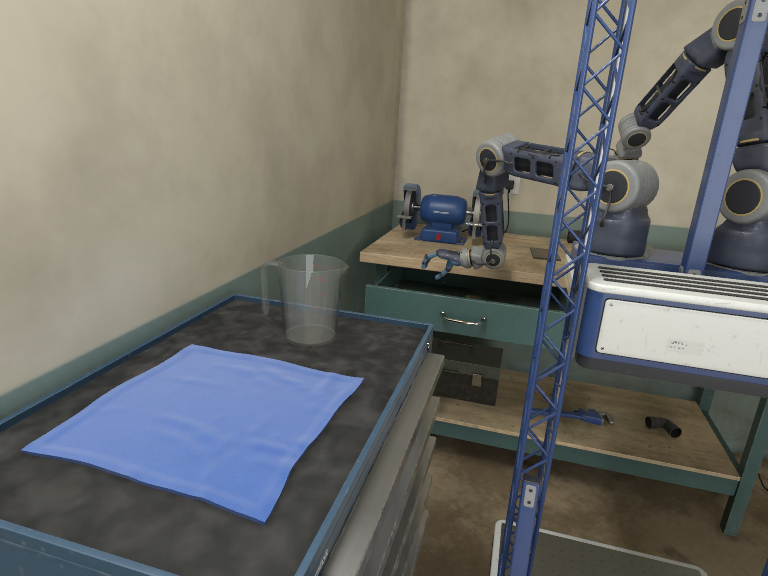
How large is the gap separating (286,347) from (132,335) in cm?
25.7

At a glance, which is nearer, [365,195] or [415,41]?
[365,195]

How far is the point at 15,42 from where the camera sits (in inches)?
23.76

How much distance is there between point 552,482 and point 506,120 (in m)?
1.527

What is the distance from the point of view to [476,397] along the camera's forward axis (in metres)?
2.149

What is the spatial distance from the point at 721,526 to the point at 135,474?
2.106m

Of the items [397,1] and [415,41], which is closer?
[397,1]

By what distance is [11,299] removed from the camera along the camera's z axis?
64.2 centimetres

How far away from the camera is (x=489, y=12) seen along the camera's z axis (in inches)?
82.70

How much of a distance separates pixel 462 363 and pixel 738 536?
115.5 cm

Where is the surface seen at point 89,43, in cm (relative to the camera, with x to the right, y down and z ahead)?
(-40.5, -33.6, 70.1)

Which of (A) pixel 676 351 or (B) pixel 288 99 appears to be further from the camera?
(B) pixel 288 99

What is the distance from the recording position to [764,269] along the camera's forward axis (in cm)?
106.5

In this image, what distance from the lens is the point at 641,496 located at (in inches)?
79.59

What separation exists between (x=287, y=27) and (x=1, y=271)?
885 mm

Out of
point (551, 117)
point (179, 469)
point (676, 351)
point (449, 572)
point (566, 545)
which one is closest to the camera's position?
point (179, 469)

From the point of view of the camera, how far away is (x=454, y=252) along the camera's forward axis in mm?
1626

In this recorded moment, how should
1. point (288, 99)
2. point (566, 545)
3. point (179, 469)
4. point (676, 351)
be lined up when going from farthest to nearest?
point (566, 545)
point (288, 99)
point (676, 351)
point (179, 469)

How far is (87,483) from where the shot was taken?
0.563 m

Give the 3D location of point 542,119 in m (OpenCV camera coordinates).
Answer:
(0.672, -0.714, 2.161)

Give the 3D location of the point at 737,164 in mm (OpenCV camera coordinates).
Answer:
(751, -262, 1084)

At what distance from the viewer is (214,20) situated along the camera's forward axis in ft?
3.135

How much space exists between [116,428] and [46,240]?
266 millimetres
